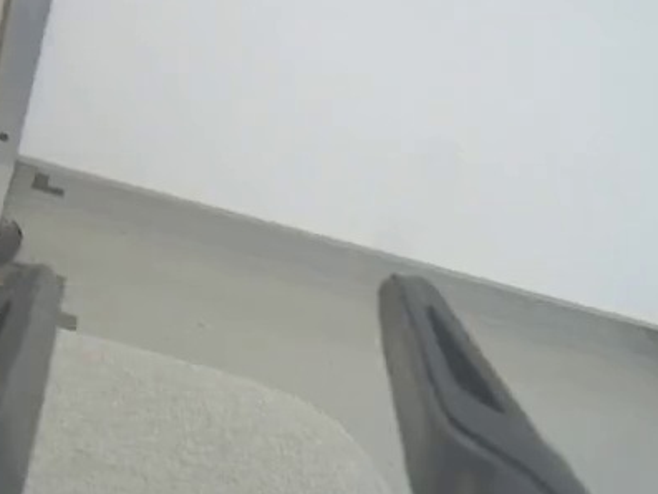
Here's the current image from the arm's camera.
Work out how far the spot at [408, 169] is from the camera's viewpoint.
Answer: 113.3 cm
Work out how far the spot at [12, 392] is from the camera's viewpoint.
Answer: 8.7 cm
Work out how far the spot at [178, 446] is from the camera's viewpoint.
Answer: 38.0 cm
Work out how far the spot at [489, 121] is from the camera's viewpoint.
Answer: 111.0 cm
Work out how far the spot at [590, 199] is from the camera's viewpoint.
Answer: 120.1 cm
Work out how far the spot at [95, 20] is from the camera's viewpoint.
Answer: 94.9 cm
